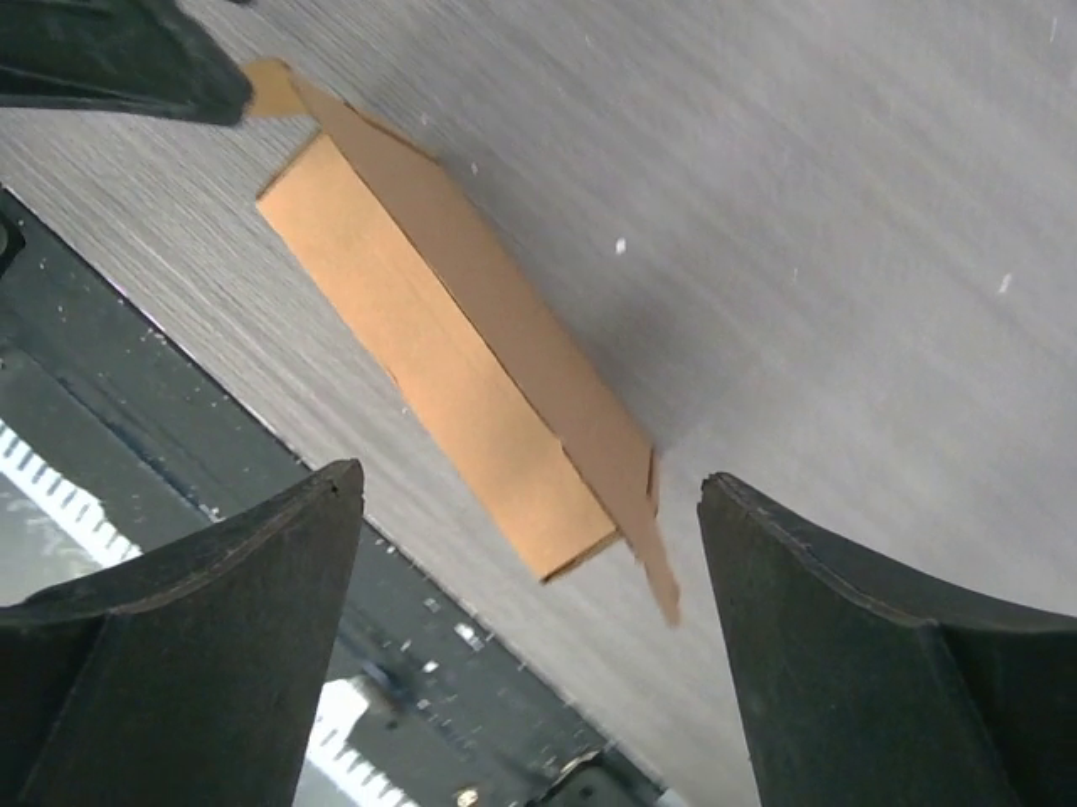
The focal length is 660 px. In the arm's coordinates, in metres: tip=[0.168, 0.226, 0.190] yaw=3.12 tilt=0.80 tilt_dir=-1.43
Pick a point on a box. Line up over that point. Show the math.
Box: at (406, 259)
Where the gripper would land: (568, 437)
Error right in the image: about -0.057 m
Error up in the image: about 0.060 m
Image right, in the arm's axes = (cos(yaw), sin(yaw)) = (cos(3.12), sin(3.12)) = (-1.000, 0.022)
Image up, in the arm's axes = (-sin(yaw), cos(yaw)) = (-0.022, -1.000)
Move = error right * image right + error up * image up = -0.057 * (-1.000, 0.022) + 0.060 * (-0.022, -1.000) = (0.056, -0.061) m
Goal = tip + move = (0.168, 0.226) + (0.056, -0.061) = (0.224, 0.165) m
Length of the move = sqrt(0.056^2 + (-0.061)^2) = 0.083 m
Already lined up (within 0.02 m)? 0.083 >= 0.02, so no
